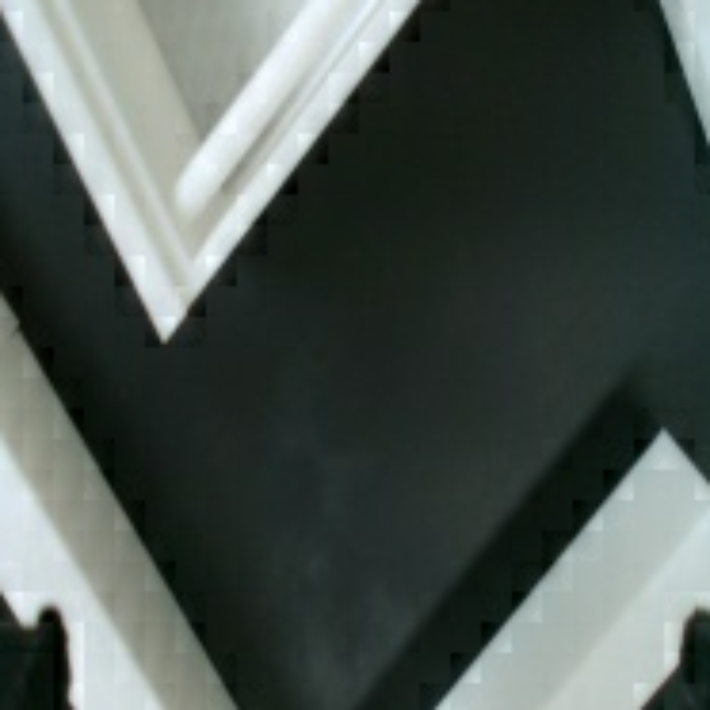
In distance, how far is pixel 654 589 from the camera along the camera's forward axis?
182 millimetres

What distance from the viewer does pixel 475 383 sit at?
201 millimetres

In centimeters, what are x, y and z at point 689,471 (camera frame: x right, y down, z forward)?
(10.3, 2.0, 19.1)

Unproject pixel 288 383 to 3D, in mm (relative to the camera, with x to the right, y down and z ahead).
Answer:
(-22, 5, 197)

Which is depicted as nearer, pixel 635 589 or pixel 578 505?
pixel 635 589

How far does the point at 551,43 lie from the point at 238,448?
0.122 meters

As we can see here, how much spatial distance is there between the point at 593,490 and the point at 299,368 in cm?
10.4

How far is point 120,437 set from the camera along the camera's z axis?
0.196 meters

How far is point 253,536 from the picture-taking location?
20.5cm

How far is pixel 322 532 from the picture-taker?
0.207 metres

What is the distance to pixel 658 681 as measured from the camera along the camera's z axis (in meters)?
0.187

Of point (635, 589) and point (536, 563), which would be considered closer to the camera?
point (635, 589)

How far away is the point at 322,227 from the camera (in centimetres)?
18.9

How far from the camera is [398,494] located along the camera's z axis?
0.206 meters

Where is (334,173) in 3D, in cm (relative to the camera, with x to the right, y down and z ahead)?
(-0.7, -3.2, 18.6)

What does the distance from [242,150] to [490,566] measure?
0.128 meters

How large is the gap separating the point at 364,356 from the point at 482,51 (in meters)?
0.064

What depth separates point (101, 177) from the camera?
0.123 m

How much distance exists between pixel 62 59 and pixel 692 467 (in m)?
0.186
